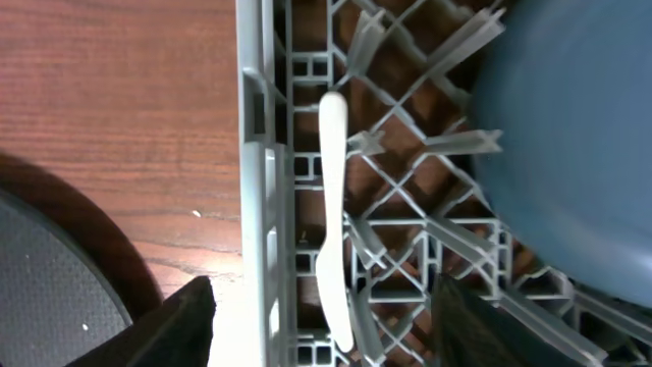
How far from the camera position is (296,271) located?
0.749ft

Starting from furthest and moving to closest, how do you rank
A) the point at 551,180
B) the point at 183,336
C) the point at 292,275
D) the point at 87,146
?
the point at 87,146 → the point at 292,275 → the point at 551,180 → the point at 183,336

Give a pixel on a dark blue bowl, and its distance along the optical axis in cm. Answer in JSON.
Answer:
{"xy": [571, 134], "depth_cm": 14.4}

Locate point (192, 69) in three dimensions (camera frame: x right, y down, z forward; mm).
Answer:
(-94, -80, 236)

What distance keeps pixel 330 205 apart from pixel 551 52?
0.462 feet

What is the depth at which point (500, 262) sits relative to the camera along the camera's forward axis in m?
0.232

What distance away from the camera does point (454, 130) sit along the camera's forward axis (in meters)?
0.232

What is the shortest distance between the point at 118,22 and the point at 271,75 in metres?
0.152

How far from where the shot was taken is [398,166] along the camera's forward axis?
0.242m

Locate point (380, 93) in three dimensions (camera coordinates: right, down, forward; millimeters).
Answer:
(39, -60, 223)

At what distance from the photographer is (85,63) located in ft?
0.773

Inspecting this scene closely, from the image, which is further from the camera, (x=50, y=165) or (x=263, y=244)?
(x=50, y=165)

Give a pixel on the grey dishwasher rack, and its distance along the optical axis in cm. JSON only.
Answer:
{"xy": [256, 153], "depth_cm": 14.2}

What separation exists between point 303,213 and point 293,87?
3.47 inches

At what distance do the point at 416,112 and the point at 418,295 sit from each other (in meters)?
0.129

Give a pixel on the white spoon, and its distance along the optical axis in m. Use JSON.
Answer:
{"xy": [335, 234], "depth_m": 0.218}

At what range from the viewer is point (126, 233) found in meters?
0.245

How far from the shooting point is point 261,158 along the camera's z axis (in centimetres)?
14.5

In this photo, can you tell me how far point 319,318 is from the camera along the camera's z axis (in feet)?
0.790

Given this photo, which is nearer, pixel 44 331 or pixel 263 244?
pixel 263 244
